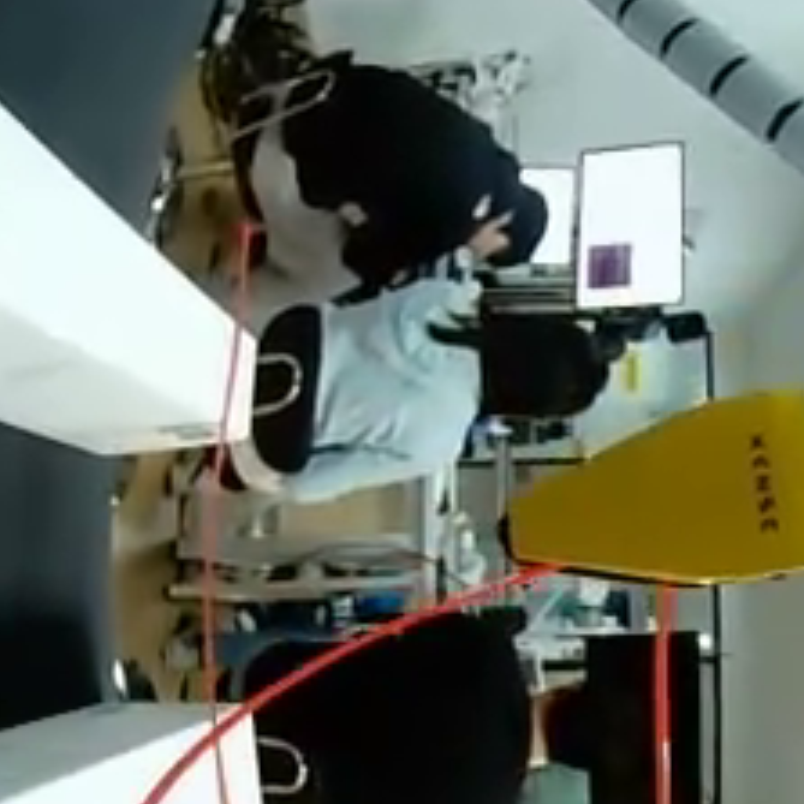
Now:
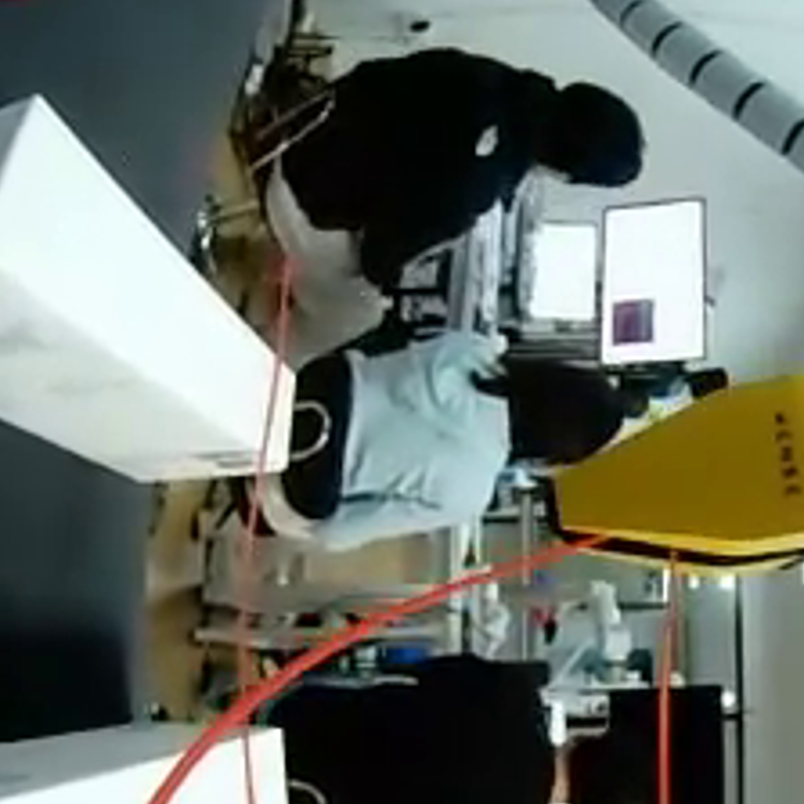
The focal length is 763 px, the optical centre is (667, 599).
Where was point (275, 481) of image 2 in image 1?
[242, 442]
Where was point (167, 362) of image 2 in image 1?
[121, 342]
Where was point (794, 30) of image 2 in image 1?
out of view
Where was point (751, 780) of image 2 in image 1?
[728, 723]
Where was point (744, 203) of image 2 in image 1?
[724, 146]
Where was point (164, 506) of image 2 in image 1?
[134, 465]
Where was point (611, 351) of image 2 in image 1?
[587, 295]
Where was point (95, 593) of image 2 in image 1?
[60, 574]
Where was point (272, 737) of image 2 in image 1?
[244, 724]
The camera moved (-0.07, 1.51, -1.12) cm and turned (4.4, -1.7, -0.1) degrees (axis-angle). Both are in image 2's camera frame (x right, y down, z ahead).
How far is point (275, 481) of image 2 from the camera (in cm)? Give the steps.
Same point in image 1: (242, 442)
Lens distortion: too large to triangulate
Depth ≈ 128.1 cm
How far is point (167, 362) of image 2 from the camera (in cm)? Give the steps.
Same point in image 1: (121, 342)
Lens distortion: too large to triangulate
Depth ≈ 25.9 cm
